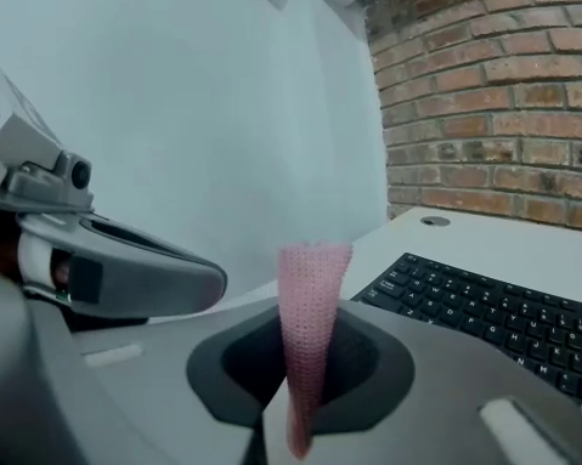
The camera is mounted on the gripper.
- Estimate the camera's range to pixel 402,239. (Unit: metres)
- Approximately 0.303 meters
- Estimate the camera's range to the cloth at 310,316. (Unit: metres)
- Approximately 0.076 meters
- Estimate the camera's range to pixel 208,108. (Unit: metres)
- Approximately 0.384 meters
